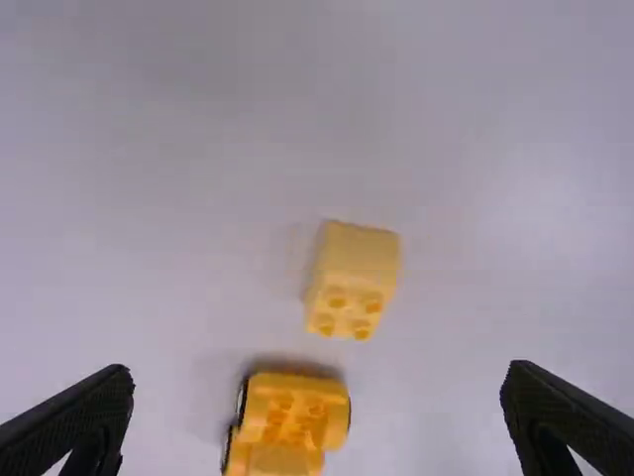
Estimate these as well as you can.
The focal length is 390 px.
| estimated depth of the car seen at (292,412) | 7.8 inches |
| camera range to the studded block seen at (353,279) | 6.2 inches |
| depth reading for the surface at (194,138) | 5.5 inches |
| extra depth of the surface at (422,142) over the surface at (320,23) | 1.0 inches |
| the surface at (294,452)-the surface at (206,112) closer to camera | the surface at (206,112) |
